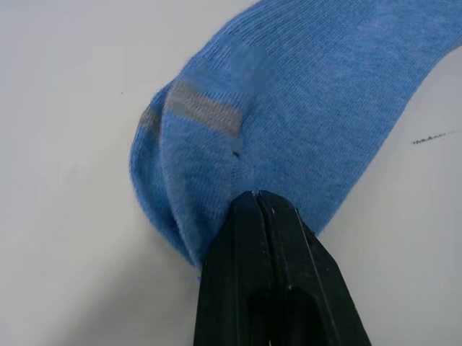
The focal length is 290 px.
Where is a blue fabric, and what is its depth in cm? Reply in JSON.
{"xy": [320, 76], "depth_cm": 11.8}
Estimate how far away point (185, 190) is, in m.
0.082
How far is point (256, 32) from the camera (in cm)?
11.0
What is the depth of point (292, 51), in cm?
11.7
